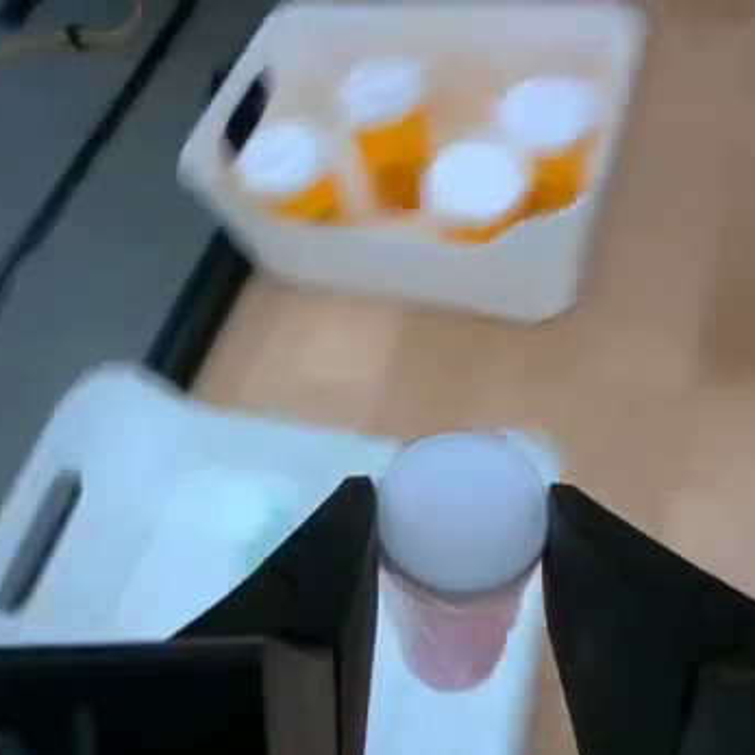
1. Does the cap at pixel (549,105) measure more than 4 inches in width?
nope
2. Which way should someone move the cap at pixel (549,105) so it appears centred left-to-right in the photo, with the camera unchanged?
left
